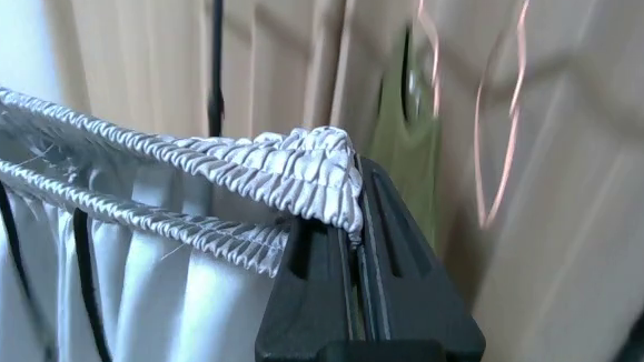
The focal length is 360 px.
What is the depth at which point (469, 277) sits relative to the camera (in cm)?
72.0

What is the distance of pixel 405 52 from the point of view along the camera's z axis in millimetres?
614

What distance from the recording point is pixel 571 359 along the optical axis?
0.662m

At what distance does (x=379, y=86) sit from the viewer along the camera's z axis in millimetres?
674

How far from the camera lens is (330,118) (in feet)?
2.427
